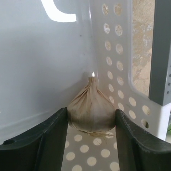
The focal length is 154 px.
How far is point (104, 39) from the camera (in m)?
0.135
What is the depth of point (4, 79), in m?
0.124
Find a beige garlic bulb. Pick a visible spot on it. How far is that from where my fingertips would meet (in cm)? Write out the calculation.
Where the fingertips would meet: pixel (91, 111), depth ≈ 14.8 cm
Beige garlic bulb: pixel (90, 106), depth ≈ 12.9 cm
Ahead = object depth - fingertip depth = 12.9 - 14.8 = -1.9 cm
Right of the fingertips ≈ 0.0 cm
Down from the fingertips ≈ -0.7 cm
Total distance = √(ahead² + right² + down²) = √((-1.9)² + 0.0² + (-0.7)²) = 2.0 cm
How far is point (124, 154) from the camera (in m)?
0.088
